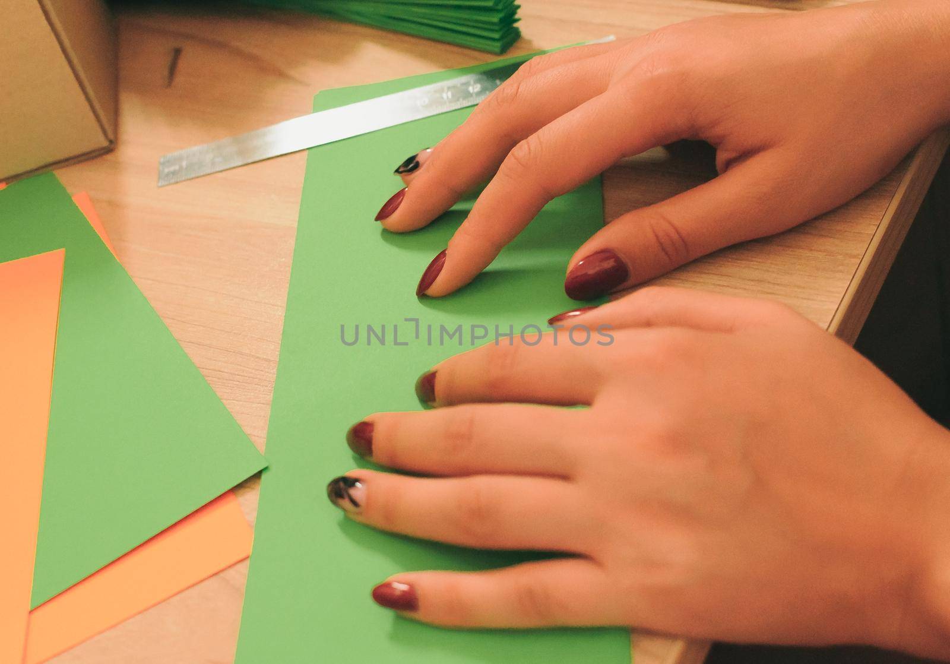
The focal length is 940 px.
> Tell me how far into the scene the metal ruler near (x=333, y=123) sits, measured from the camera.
29.8 cm
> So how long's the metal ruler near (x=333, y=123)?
15.0 cm
